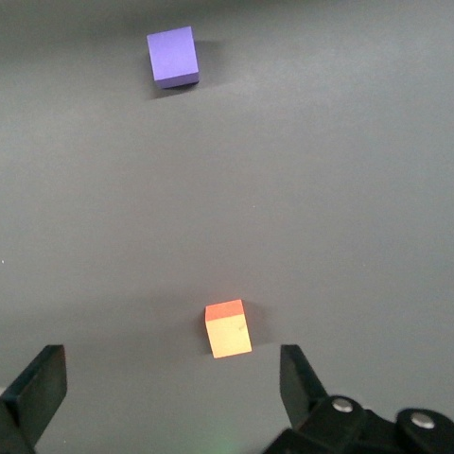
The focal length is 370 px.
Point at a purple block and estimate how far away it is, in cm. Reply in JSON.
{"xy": [173, 59], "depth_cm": 49.7}
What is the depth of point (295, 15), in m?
0.529
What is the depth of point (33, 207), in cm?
60.2
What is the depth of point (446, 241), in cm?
57.7
